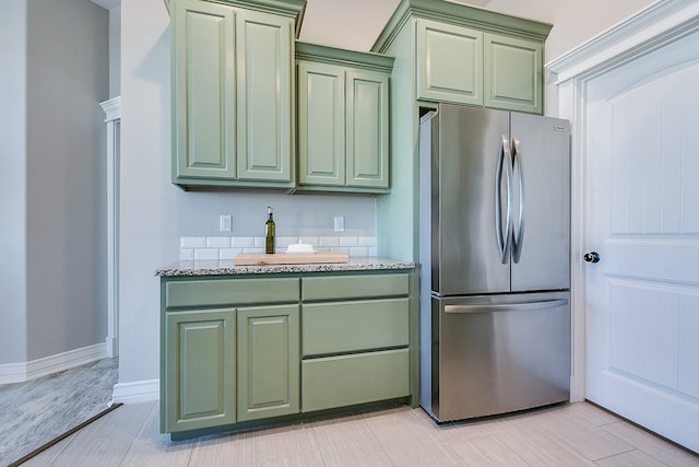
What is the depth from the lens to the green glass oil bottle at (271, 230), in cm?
243.4
